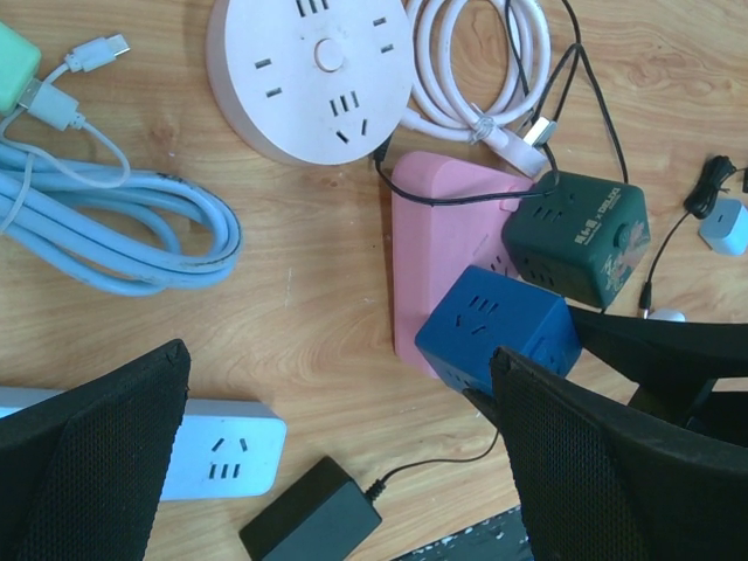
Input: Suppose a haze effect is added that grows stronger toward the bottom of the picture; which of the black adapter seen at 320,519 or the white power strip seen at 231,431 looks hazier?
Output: the black adapter
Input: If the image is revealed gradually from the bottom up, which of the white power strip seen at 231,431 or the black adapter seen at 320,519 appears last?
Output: the white power strip
